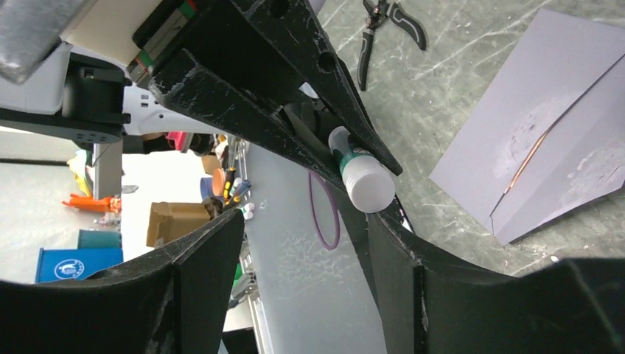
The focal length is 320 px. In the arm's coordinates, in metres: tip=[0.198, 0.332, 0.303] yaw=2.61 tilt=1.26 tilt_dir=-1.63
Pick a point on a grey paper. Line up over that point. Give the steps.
Grey paper: at (569, 48)
Where the gripper would land: (545, 218)
Offset right in the picture ~ 0.032 m
Offset up in the picture ~ 0.164 m
Picture right, in the arm's axes = (cos(yaw), sin(yaw)) = (cos(2.61), sin(2.61)) = (-0.862, 0.507)
Picture up, in the arm's axes = (-sin(yaw), cos(yaw)) = (-0.507, -0.862)
Move = offset right * picture right + offset up * picture up = 0.032 * (-0.862, 0.507) + 0.164 * (-0.507, -0.862) = (-0.111, -0.125) m
New position = tip + move = (0.198, 0.332) + (-0.111, -0.125) = (0.087, 0.207) m
Distance to move = sqrt((-0.111)**2 + (-0.125)**2) = 0.167 m
Lined up before the move (within 0.02 m)? 0.167 >= 0.02, so no
